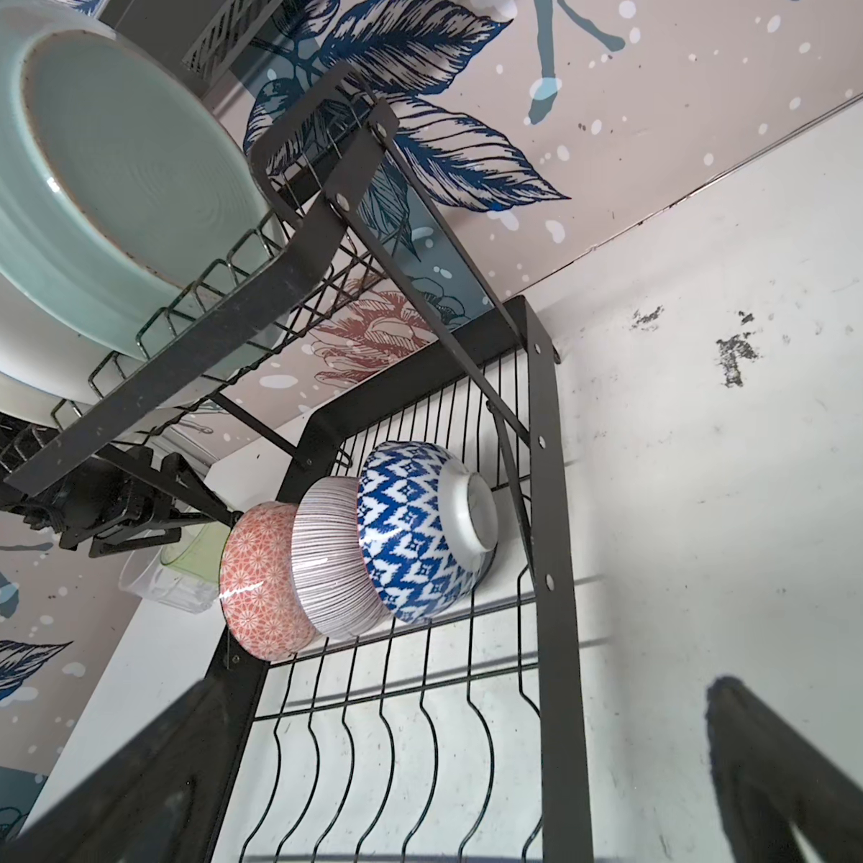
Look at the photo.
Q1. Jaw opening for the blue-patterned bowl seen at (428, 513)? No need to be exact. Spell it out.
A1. eighty-nine millimetres

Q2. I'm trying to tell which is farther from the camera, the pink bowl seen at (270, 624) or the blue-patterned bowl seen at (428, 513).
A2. the pink bowl

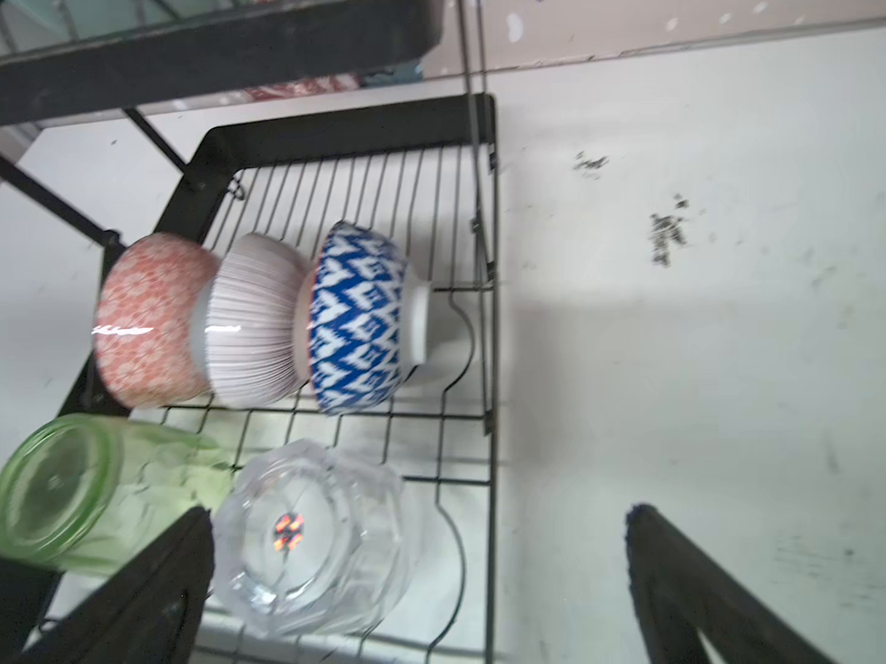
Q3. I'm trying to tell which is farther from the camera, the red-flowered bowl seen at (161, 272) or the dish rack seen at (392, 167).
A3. the dish rack

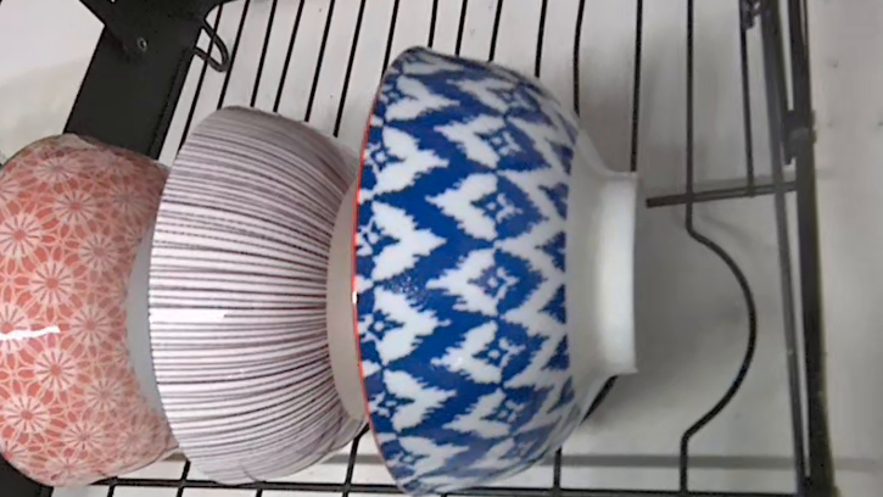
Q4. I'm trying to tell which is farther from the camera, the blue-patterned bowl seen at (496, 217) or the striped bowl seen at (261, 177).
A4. the striped bowl

